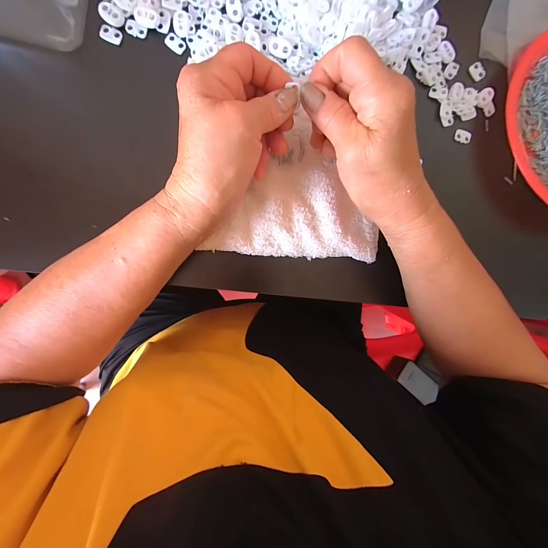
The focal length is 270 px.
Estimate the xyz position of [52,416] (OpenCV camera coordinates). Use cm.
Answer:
(-16.7, 10.7, 20.2)

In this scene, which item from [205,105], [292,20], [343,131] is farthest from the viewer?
[292,20]

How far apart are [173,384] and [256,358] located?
77 millimetres

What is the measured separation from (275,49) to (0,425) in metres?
0.376

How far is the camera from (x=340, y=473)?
17.4 cm

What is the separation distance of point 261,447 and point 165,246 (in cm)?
15.1

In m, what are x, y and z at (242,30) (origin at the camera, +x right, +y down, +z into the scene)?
(-0.031, -0.232, 0.249)

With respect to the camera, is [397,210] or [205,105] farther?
[397,210]

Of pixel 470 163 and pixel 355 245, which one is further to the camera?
pixel 470 163

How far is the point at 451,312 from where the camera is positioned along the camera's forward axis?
9.47 inches

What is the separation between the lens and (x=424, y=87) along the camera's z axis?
0.291m

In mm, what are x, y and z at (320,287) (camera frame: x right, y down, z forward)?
(101, 31, 607)

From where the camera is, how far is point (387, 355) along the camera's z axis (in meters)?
0.639

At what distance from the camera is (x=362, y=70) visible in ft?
0.542

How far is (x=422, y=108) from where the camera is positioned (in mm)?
296

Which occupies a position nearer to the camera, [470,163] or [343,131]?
[343,131]

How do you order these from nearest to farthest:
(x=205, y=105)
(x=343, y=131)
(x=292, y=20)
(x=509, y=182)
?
(x=205, y=105), (x=343, y=131), (x=292, y=20), (x=509, y=182)

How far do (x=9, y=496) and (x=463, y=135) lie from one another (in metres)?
0.476

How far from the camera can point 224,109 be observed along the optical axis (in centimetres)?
15.7

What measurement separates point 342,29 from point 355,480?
376 millimetres

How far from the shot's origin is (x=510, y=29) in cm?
29.4

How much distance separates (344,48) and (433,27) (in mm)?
196

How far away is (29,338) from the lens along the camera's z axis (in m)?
0.196
